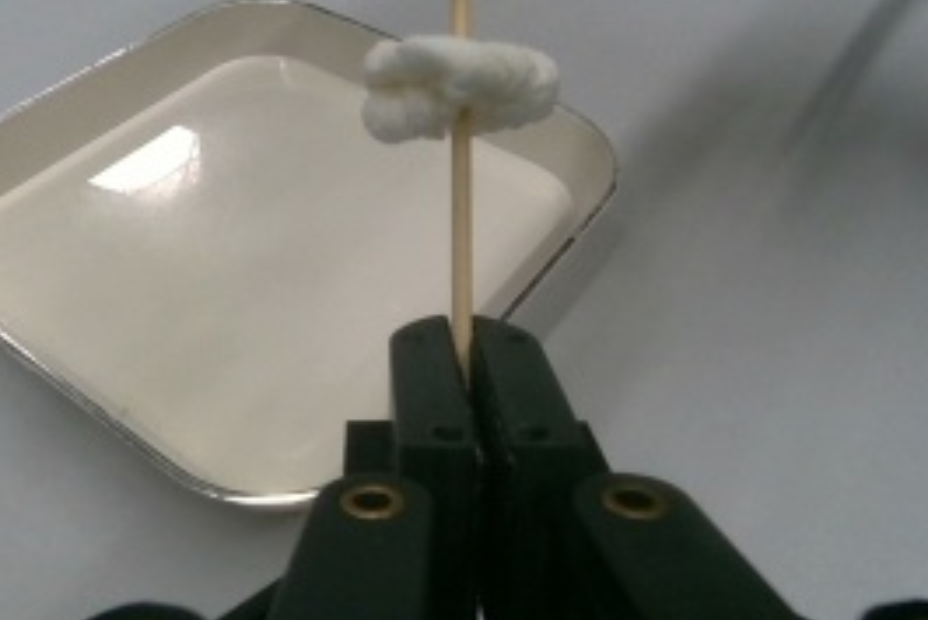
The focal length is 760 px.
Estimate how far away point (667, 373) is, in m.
0.182
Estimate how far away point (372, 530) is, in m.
0.067
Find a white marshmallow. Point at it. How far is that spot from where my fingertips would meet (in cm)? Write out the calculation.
Where the fingertips would meet: pixel (443, 387), depth ≈ 11.4 cm
White marshmallow: pixel (435, 75), depth ≈ 10.7 cm
Ahead = object depth - fingertip depth = 10.7 - 11.4 = -0.7 cm
Right of the fingertips ≈ -0.2 cm
Down from the fingertips ≈ -4.4 cm
Distance = √(ahead² + right² + down²) = √((-0.7)² + (-0.2)² + (-4.4)²) = 4.5 cm
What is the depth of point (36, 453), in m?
0.165
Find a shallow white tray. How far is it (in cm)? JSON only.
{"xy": [173, 225], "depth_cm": 20.9}
